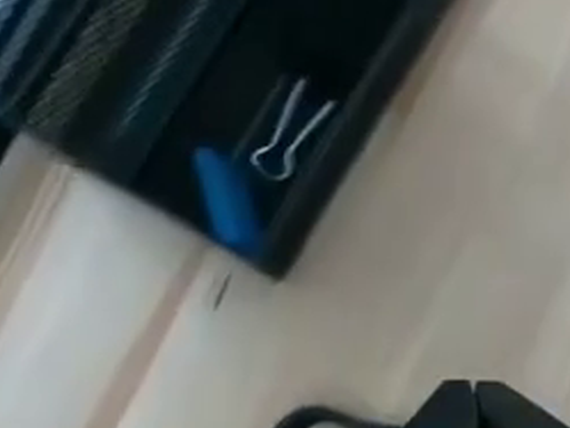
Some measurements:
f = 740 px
How far away does the blue eraser at [223, 197] sit from the point where this was shot (mm)?
Answer:
around 293 millimeters
Which is nearer in depth, the spot at [10, 145] or the spot at [484, 243]?
Answer:
the spot at [484, 243]
Judging from the image, how far is the spot at [344, 376] from the blue eraser at [223, 197] (mm)?
Answer:
around 83 millimeters
